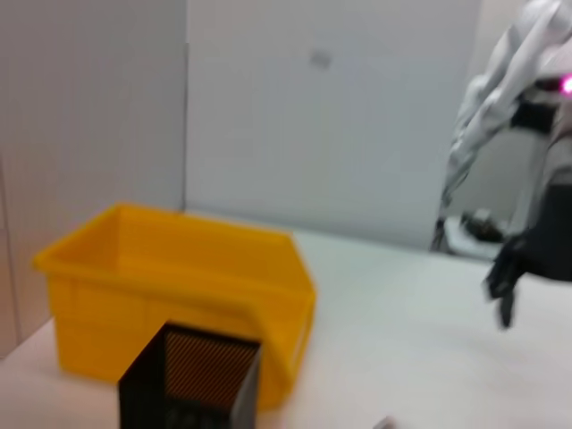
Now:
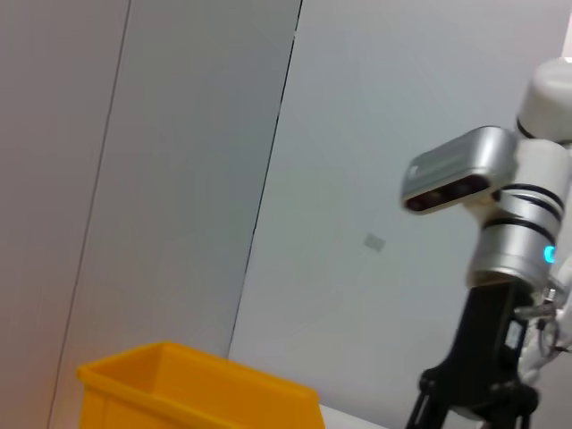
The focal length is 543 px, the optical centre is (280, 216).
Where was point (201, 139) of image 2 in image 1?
out of view
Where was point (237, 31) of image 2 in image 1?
out of view
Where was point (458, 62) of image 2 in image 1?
out of view
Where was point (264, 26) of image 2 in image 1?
out of view
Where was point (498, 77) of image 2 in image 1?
out of view
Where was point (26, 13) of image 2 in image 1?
out of view
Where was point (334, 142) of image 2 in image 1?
out of view
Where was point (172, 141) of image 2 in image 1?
out of view
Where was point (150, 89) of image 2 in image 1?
out of view
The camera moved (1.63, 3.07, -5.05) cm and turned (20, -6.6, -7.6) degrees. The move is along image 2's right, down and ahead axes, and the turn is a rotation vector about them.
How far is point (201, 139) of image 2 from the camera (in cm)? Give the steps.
In image 1: out of view, so can't triangulate
Depth by eye ≈ 68.1 cm
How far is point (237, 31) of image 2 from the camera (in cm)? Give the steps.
In image 1: out of view, so can't triangulate
Depth by eye ≈ 70.9 cm
